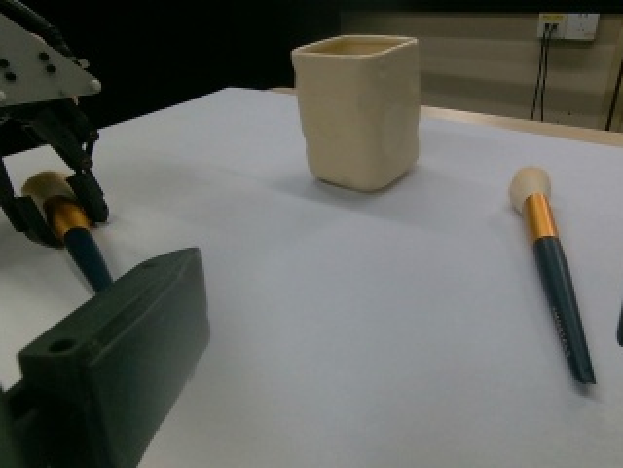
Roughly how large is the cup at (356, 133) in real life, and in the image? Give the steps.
Real size ≈ 13.7 cm
Edges: (356, 36), (356, 190)
Size in the image = 190 - 36 = 154 px
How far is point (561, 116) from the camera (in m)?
1.429
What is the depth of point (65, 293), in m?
0.263
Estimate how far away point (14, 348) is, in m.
0.226
